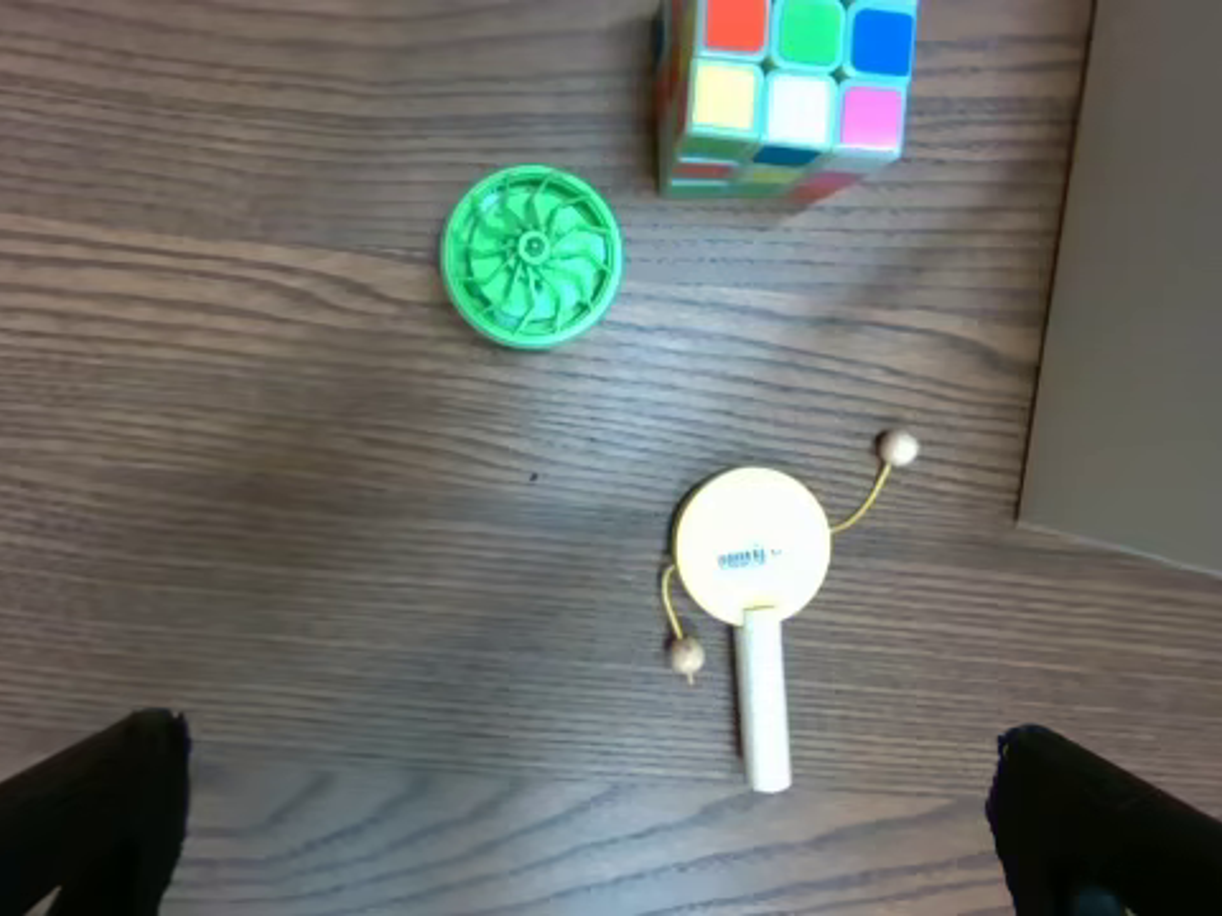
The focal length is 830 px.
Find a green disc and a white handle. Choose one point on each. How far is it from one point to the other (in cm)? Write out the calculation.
Green disc: at (533, 253), depth ~ 23.3 cm
White handle: at (765, 703), depth ~ 26.1 cm
Difference across the image ~ 15.3 cm
Depth difference = 26.1 - 23.3 = 2.8 cm
Total distance = sqrt(difference across the image**2 + depth difference**2) = sqrt(15.3**2 + 2.8**2) = 15.6 cm
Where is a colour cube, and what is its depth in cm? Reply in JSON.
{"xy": [793, 90], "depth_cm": 20.3}
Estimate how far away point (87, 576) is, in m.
0.250
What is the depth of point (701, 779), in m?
0.276
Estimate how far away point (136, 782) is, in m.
0.085
